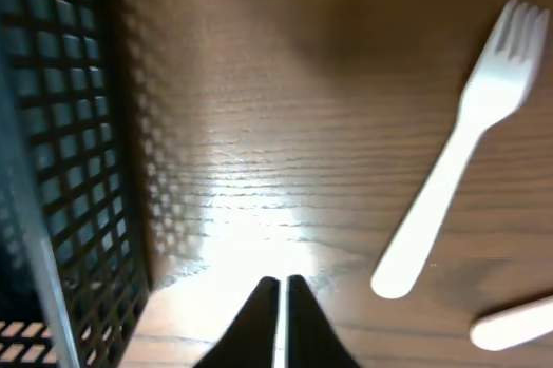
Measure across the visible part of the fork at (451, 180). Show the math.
Physical span ≈ 16.4 cm
Edges: (394, 297), (536, 8)
Apparent span = √((536 - 394)² + (297 - 8)²) = 322 px
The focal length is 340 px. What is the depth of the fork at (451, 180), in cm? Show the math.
Depth = focal length × physical span / apparent span = 340 × 16.4 / 322 = 17.3 cm
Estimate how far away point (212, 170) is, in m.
0.19
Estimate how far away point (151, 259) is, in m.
0.21
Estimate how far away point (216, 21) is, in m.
0.16
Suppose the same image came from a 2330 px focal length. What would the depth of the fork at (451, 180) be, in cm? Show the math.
Depth = focal length × physical span / apparent span = 2330 × 16.4 / 322 = 118.7 cm
